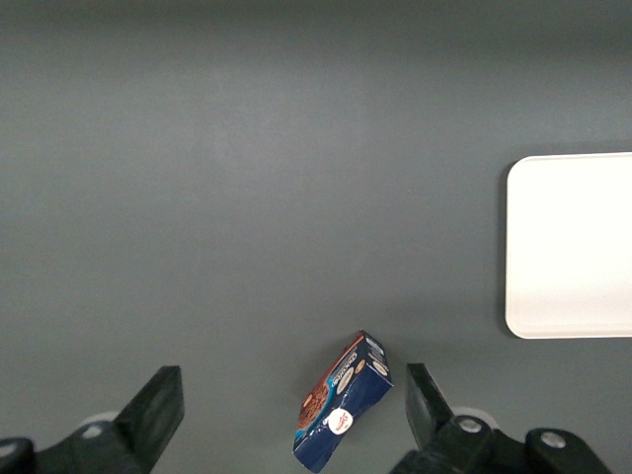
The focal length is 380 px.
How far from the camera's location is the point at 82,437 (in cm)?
10.3

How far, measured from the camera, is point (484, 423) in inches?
4.08

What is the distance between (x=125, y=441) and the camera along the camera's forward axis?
0.109 meters

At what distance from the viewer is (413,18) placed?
0.197 m

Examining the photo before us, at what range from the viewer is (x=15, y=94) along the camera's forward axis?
20.4 cm

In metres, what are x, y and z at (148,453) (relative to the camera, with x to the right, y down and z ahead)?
(-0.055, 0.068, 0.122)

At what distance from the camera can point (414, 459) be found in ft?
0.273

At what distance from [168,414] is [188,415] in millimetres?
114

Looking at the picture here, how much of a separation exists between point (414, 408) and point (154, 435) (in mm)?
88

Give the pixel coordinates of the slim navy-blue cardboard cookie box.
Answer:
(341, 403)

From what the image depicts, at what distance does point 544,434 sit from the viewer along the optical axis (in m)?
0.095

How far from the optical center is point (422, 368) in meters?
0.139

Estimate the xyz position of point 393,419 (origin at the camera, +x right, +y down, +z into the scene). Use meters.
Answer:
(0.048, 0.113, 0.243)
